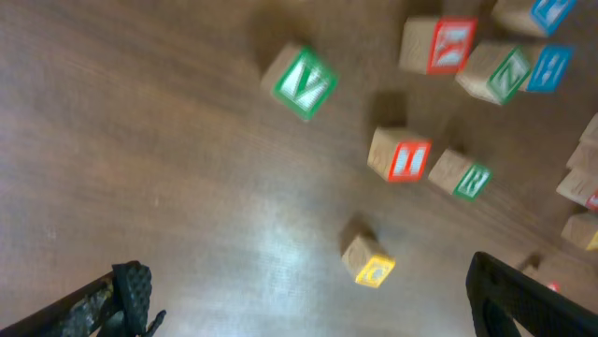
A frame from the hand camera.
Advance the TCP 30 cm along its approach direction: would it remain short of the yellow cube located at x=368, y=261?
no

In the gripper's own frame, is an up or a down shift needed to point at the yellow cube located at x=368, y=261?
down

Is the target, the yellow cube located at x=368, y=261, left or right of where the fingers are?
right

